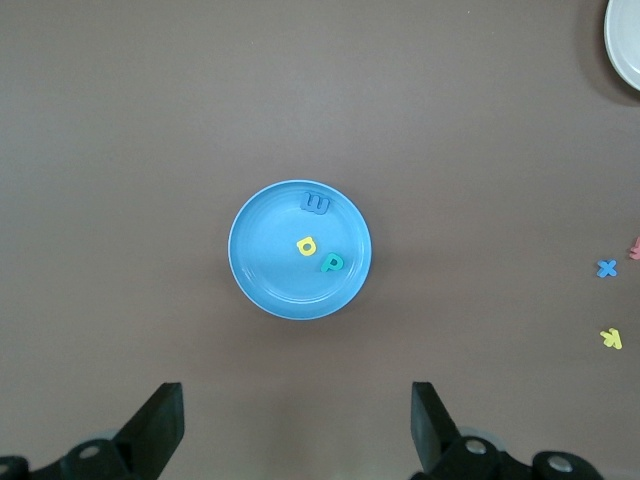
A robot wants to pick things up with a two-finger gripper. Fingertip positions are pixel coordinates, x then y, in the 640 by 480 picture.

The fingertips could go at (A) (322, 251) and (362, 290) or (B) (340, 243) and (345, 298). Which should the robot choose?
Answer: A

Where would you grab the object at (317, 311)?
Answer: [[316, 254], [372, 271]]

